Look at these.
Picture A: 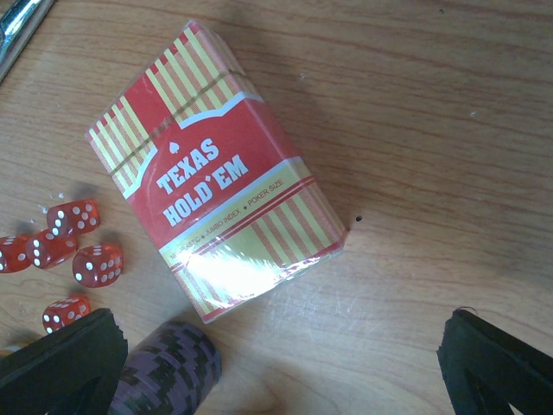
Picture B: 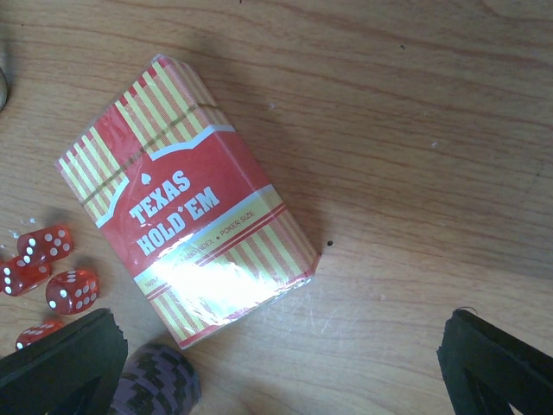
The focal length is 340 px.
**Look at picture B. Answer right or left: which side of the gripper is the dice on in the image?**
left

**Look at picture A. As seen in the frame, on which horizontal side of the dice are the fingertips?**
right

